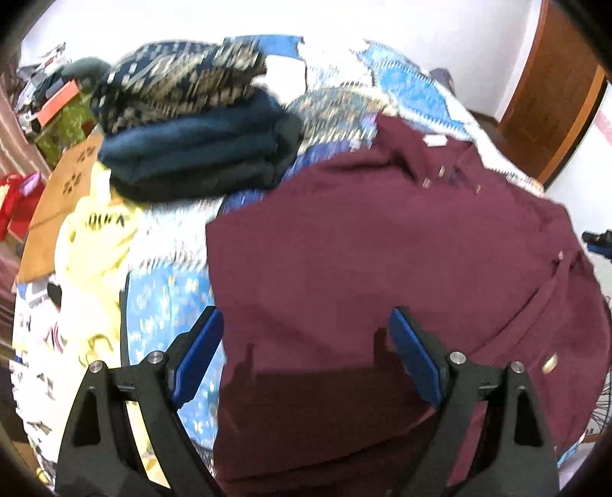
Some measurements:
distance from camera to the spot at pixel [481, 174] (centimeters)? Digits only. 26.0
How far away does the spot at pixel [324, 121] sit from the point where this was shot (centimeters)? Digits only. 33.6
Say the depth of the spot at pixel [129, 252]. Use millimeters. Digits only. 229
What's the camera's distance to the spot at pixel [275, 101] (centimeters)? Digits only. 22.7
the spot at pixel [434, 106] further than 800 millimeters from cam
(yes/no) no
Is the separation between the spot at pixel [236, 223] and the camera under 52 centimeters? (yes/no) yes
